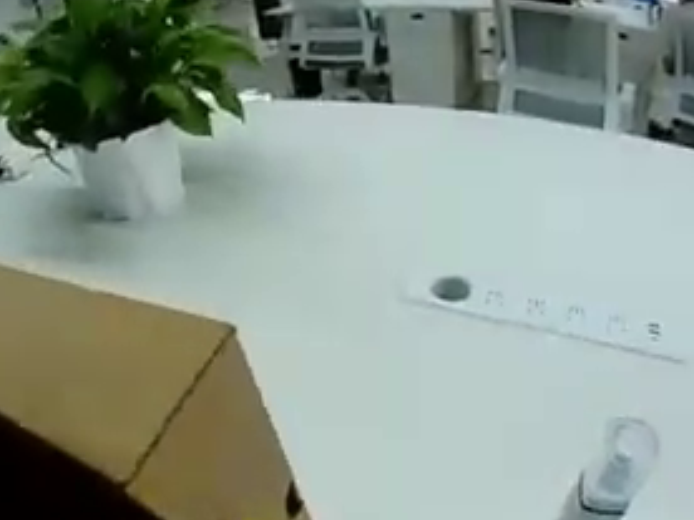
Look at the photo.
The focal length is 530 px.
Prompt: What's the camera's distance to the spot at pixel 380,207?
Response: ~68.5 centimetres

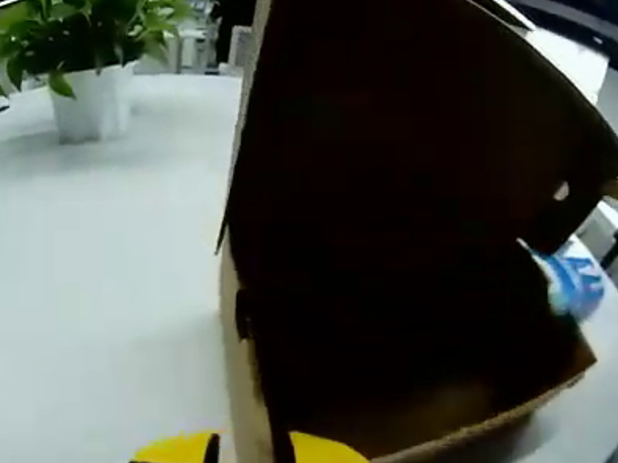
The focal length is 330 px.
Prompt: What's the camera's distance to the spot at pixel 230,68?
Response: ~189.8 centimetres

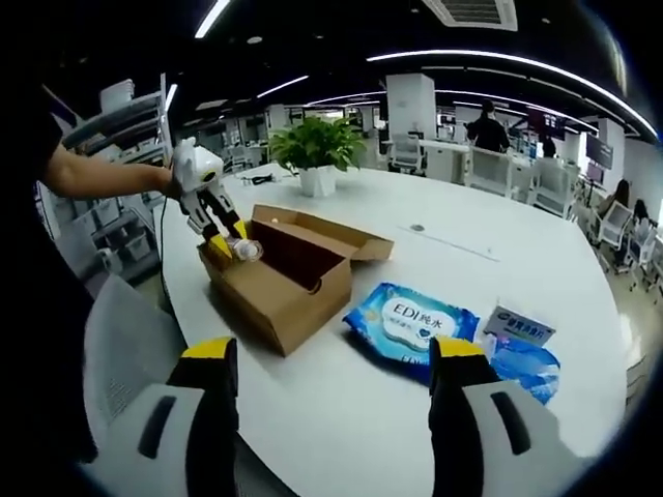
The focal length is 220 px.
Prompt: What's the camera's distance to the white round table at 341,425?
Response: ~19.2 centimetres

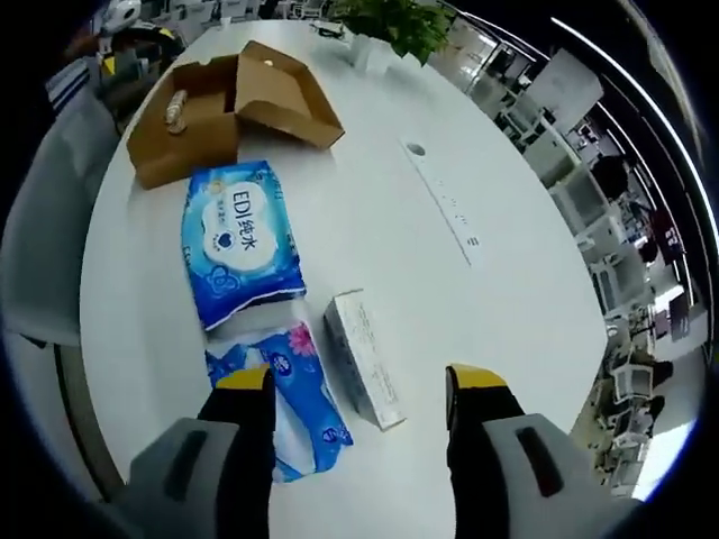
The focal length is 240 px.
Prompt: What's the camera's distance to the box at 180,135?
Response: ~18.8 centimetres

